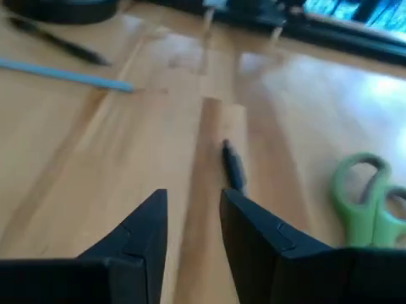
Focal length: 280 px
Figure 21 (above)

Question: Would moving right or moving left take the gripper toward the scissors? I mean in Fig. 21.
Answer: Right

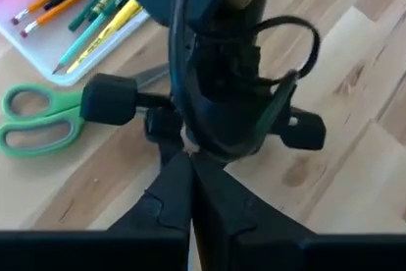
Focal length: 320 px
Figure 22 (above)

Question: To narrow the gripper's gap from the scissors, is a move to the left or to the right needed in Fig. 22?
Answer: Left

